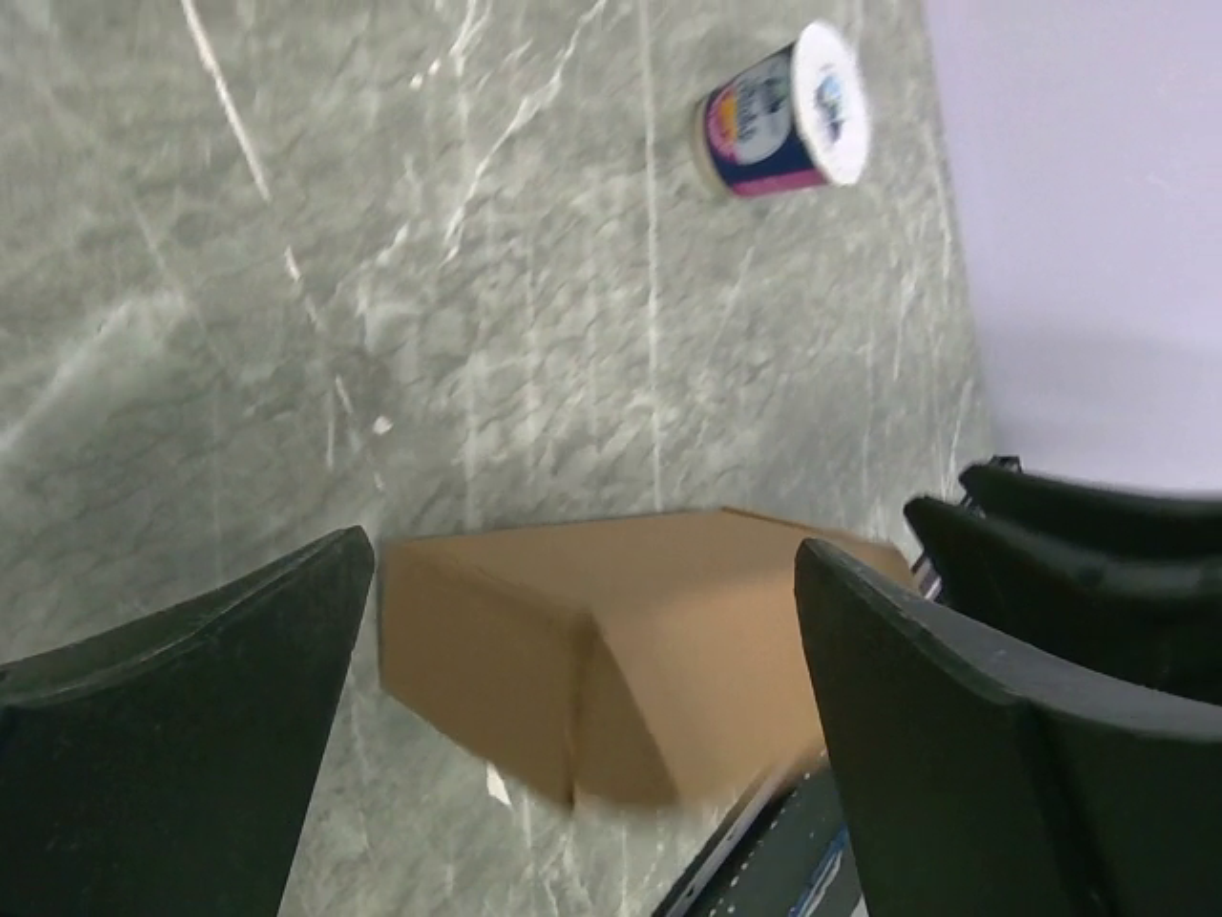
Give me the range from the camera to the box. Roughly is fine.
about 17 cm
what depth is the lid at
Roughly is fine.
about 35 cm
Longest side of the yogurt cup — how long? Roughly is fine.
about 9 cm
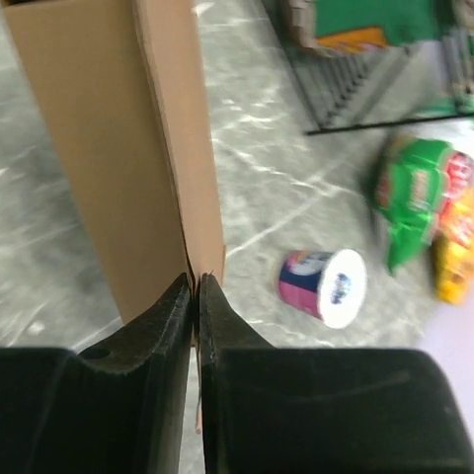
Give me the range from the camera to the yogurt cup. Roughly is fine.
about 33 cm
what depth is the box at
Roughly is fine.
about 13 cm
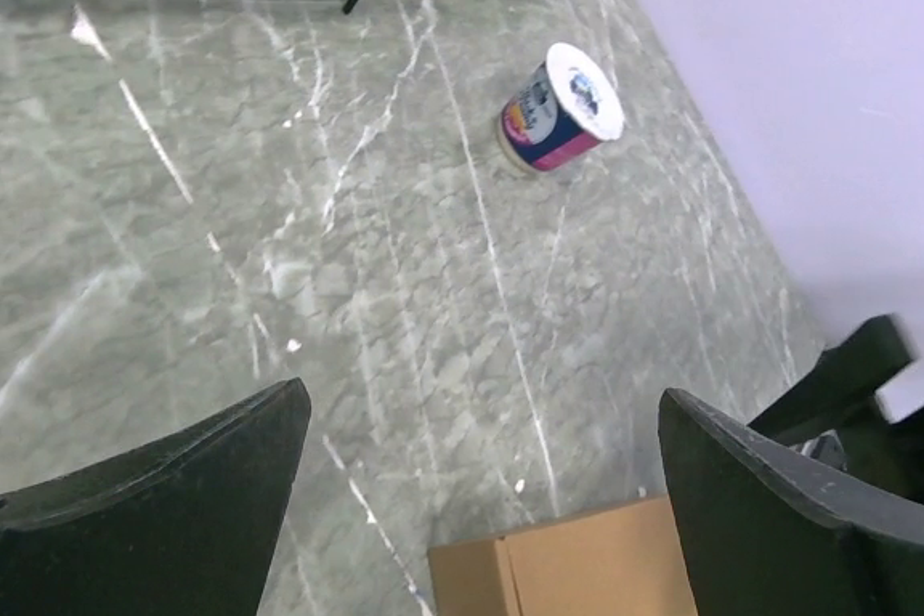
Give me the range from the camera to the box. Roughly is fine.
about 27 cm
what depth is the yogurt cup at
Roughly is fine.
about 39 cm
